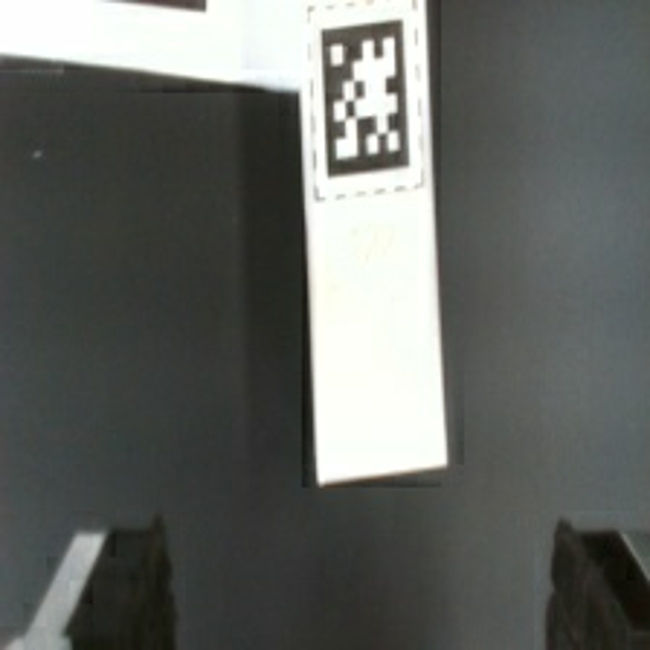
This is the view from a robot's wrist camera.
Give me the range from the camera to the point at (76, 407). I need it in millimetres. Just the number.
133
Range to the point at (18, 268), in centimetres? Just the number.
13.3
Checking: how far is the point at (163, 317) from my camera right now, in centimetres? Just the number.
13.4
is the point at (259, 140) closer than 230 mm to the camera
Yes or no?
yes
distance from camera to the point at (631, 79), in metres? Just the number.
0.143
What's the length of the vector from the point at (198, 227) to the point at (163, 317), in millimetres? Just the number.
18
